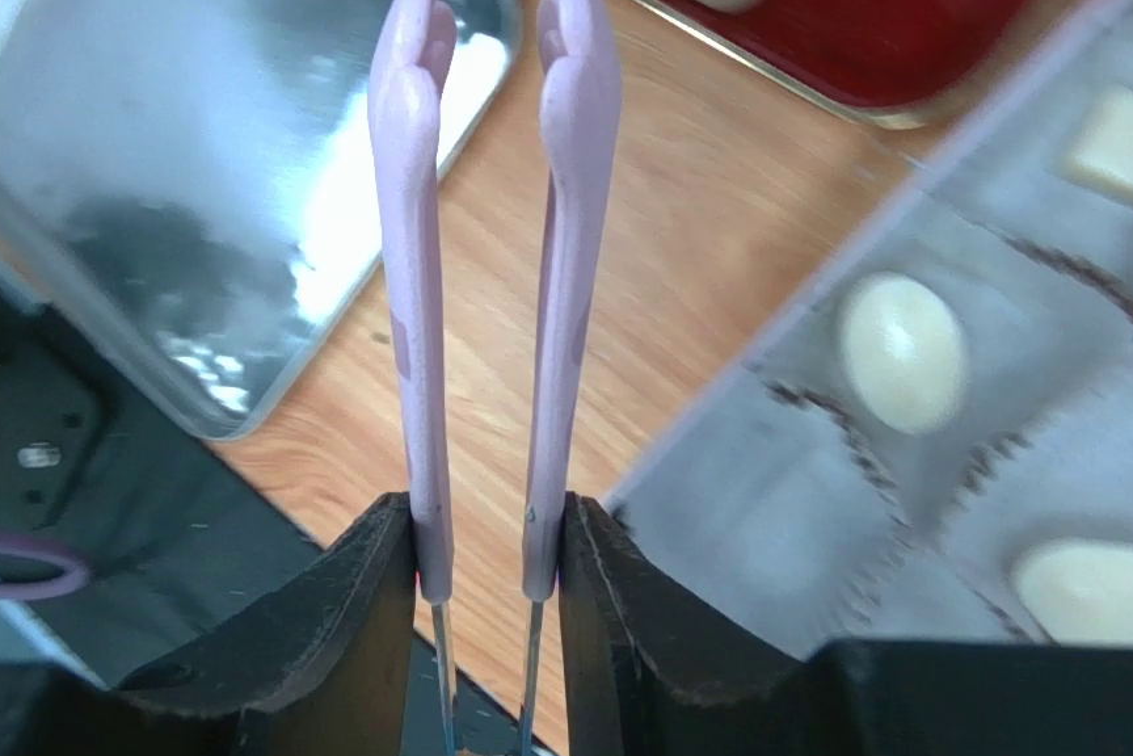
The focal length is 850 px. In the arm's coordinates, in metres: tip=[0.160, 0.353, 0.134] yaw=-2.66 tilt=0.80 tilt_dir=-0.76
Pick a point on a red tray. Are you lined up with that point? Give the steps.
Red tray: pixel (881, 20)
Where the gripper would land if lowered vertically: (608, 420)
Gap right in the image ~ 0.073 m
Gap up in the image ~ 0.109 m
Image right, in the arm's axes = (cos(yaw), sin(yaw)) = (cos(-2.66), sin(-2.66)) = (-0.886, -0.463)
Image up, in the arm's axes = (-sin(yaw), cos(yaw)) = (0.463, -0.886)
Move = gap right * image right + gap up * image up = 0.073 * (-0.886, -0.463) + 0.109 * (0.463, -0.886) = (-0.014, -0.130) m
Goal = tip + move = (0.160, 0.353) + (-0.014, -0.130) = (0.146, 0.223) m
Distance to move = sqrt((-0.014)**2 + (-0.130)**2) = 0.131 m
Lined up (within 0.02 m)? 0.131 >= 0.02, so no
